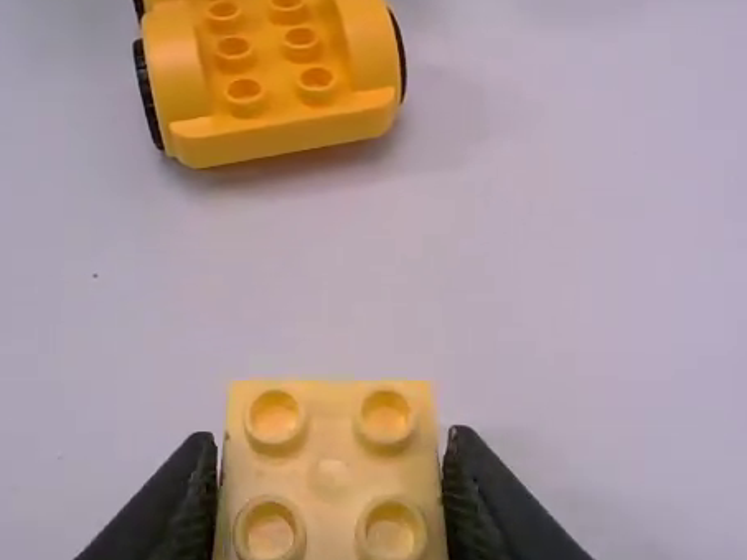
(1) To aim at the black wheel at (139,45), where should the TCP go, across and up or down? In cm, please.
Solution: The horizontal and vertical correction to target the black wheel at (139,45) is 4.4 cm left and 4.7 cm up.
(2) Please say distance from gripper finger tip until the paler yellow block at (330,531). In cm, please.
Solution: Distance from the claw tips to the paler yellow block at (330,531) is estimated at 1.0 cm.
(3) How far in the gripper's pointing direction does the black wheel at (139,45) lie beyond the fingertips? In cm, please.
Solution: Looking down the gripper's axis, the fingertips are behind the black wheel at (139,45) by 7.8 cm.
